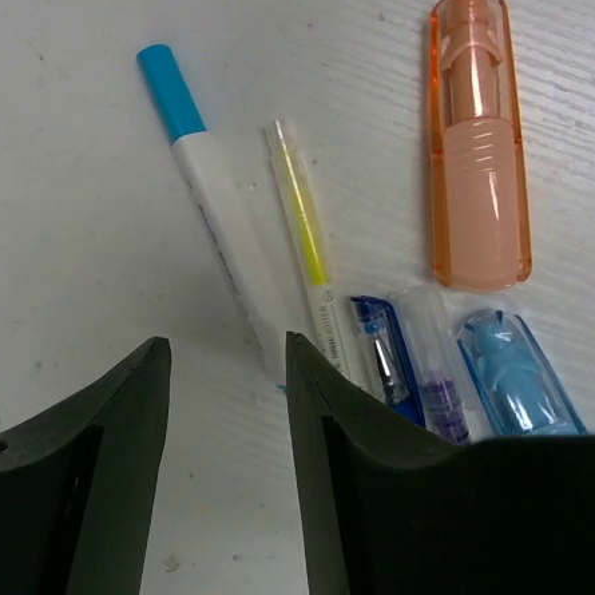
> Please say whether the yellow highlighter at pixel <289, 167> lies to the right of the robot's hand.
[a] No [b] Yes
b
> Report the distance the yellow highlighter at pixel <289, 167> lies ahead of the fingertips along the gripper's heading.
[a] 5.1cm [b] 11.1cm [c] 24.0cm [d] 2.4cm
a
